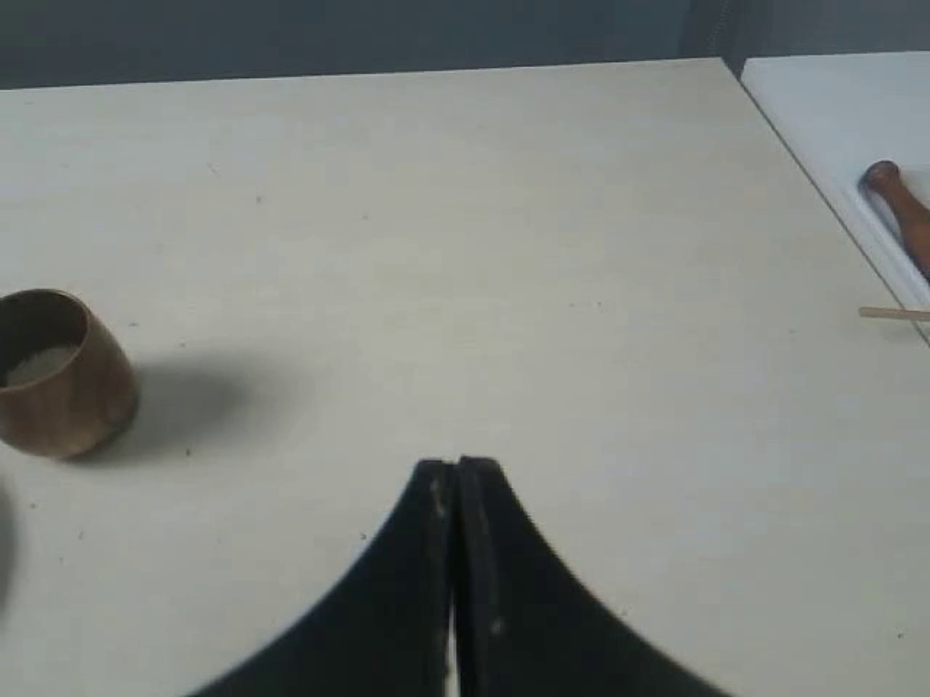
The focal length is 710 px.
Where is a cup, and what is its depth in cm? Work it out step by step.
Pixel: (60, 376)
Endpoints: (69, 295), (69, 458)
Size in pixels = 458 - 295 = 163 px
Actual size ≈ 8.7 cm
Depth = focal length * actual size / size in pixels = 710 * 8.7 / 163 = 37.9 cm
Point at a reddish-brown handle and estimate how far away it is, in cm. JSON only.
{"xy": [900, 206], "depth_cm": 53.2}
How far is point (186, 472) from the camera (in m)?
0.40
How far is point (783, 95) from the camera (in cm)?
66.7
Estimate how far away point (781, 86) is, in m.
0.68
